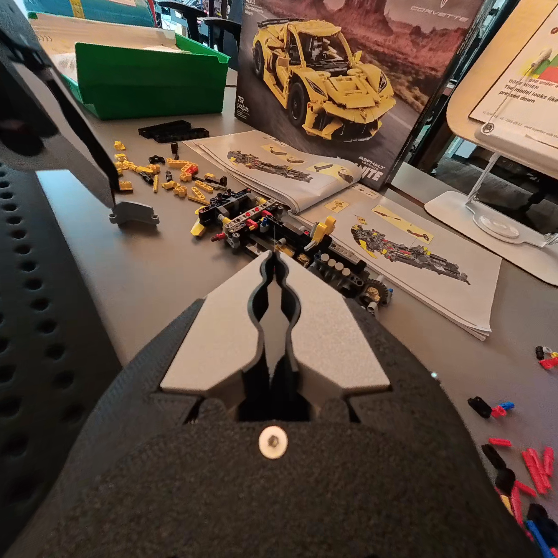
- the chassis located at (x=270, y=229) depth: 0.273 m
- true distance the open instruction booklet located at (x=408, y=250) to the chassis located at (x=270, y=229): 0.199 m
- depth offset the green bin located at (x=148, y=84) relative to the spot at pixel (x=209, y=505): 0.384 m
- farther from camera (the open instruction booklet located at (x=408, y=250) vs the white stand located at (x=499, y=216)): the white stand
- camera-to-spot at pixel (x=554, y=446) distance: 0.191 m
- farther from viewpoint the spot at pixel (x=268, y=141) vs the spot at pixel (x=397, y=141): the spot at pixel (x=268, y=141)
- nearer the camera, the spot at pixel (x=302, y=292) or the spot at pixel (x=359, y=21): the spot at pixel (x=302, y=292)
- viewer distance to the spot at pixel (x=125, y=261): 0.230 m
